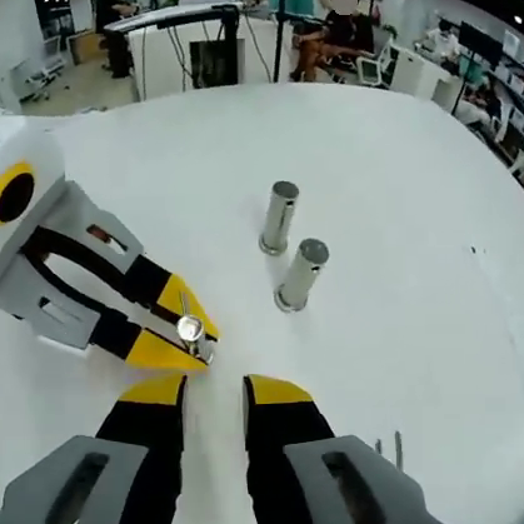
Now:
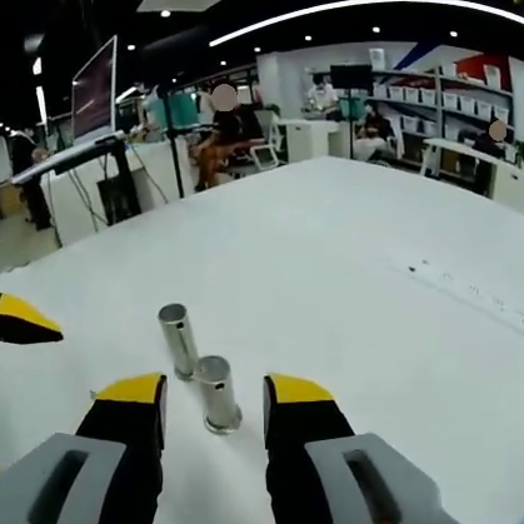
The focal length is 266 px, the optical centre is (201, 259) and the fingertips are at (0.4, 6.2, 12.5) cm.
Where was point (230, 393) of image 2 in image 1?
[314, 279]
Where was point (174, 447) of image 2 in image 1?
[233, 313]
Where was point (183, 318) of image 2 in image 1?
[294, 197]
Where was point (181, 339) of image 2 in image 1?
[283, 215]
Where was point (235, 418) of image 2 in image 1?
[302, 303]
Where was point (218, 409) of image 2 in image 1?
[297, 289]
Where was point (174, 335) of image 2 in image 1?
[277, 209]
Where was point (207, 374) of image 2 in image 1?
[308, 254]
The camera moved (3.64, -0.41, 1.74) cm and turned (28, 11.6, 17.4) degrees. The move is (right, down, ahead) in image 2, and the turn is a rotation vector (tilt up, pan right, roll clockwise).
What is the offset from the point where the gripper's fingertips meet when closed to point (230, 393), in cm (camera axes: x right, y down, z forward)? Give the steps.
Match in image 1: (314, 279)
Lens distortion: too large to triangulate
Estimated depth ~ 13.2 cm
Right of the camera ~ 1.6 cm
Down from the camera ~ 7.4 cm
From the fingertips = (right, down, depth) - fingertips = (1.6, 7.4, 13.2) - (0.4, 6.2, 12.5) = (1.2, 1.2, 0.7) cm
If I closed now, would that point be between the fingertips? maybe
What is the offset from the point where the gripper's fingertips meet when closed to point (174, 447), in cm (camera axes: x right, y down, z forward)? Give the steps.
Match in image 1: (233, 313)
Lens distortion: too large to triangulate
Estimated depth ~ 14.3 cm
Right of the camera ~ -1.8 cm
Down from the camera ~ 12.5 cm
From the fingertips = (right, down, depth) - fingertips = (-1.8, 12.5, 14.3) - (0.4, 6.2, 12.5) = (-2.2, 6.3, 1.8) cm
If I closed now, would that point be between the fingertips? no
